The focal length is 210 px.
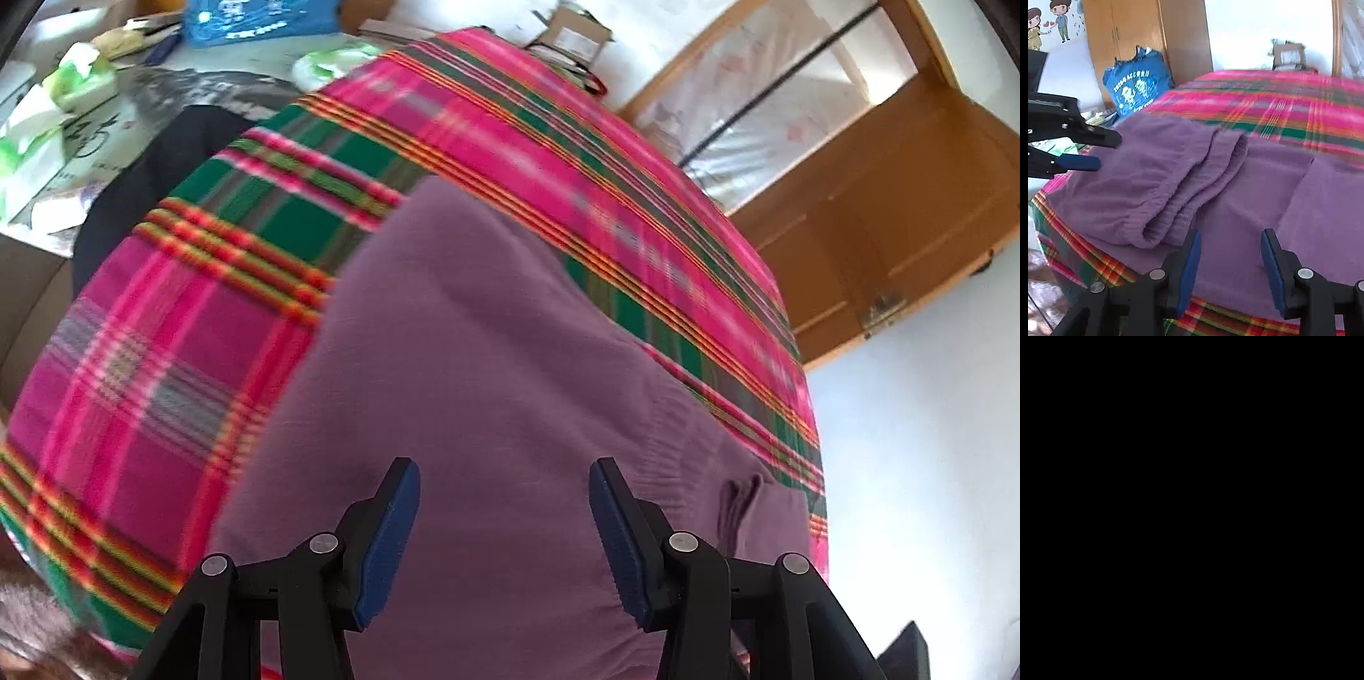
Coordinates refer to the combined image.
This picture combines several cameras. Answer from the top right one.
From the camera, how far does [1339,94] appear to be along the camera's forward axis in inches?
15.15

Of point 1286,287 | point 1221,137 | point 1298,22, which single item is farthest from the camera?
point 1298,22

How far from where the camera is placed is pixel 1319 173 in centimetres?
15.6

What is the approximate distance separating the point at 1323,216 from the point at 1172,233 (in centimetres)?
11.8

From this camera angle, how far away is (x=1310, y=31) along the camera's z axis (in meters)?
1.011

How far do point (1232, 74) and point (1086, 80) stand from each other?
1.429 metres

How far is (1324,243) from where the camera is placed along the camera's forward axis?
119mm

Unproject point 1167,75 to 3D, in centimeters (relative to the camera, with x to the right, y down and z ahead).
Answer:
(-14.6, -43.1, 89.5)

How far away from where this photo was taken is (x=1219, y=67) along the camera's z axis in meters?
1.555

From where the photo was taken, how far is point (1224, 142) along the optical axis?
203 millimetres

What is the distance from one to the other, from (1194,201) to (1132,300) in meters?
0.105

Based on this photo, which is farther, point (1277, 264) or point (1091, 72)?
point (1091, 72)

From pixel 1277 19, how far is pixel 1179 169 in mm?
1481

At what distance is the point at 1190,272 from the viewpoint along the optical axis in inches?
3.42

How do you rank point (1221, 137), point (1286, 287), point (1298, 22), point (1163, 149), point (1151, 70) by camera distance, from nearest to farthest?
point (1286, 287)
point (1221, 137)
point (1163, 149)
point (1151, 70)
point (1298, 22)

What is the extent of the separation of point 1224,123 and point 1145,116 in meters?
0.126

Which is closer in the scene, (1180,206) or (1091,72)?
(1180,206)

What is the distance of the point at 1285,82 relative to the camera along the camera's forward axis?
485 millimetres

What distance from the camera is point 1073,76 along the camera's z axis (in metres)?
1.355

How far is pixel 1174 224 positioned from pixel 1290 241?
86 millimetres

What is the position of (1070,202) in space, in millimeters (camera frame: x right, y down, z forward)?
(-161, 39, 221)

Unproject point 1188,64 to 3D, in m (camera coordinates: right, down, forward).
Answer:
(-0.072, -0.719, 1.305)

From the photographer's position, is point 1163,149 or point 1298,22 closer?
point 1163,149
